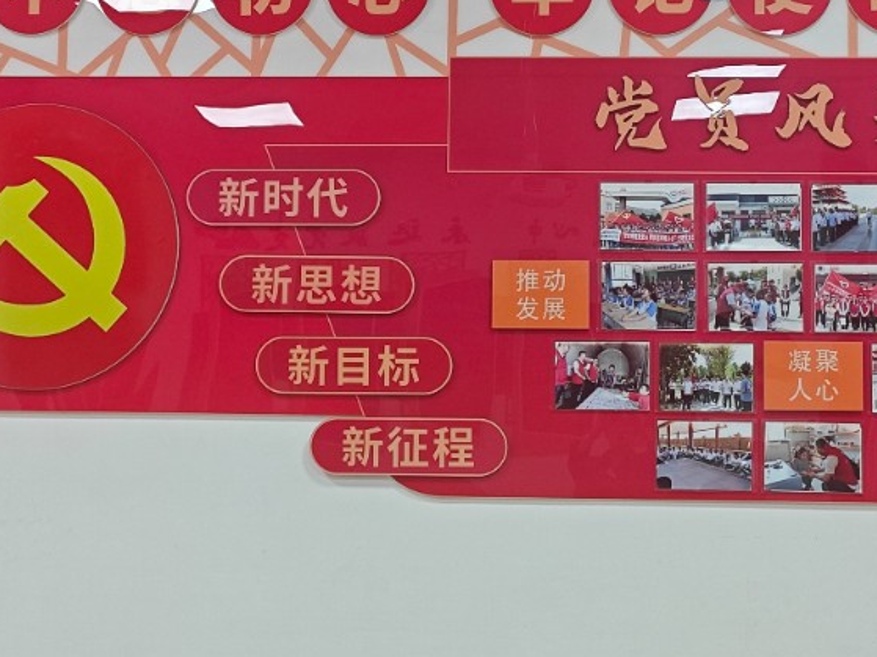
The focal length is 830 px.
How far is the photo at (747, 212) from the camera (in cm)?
203.1
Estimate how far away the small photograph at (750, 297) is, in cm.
202.2
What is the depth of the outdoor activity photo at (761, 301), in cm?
202.2
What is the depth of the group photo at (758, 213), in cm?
203.1
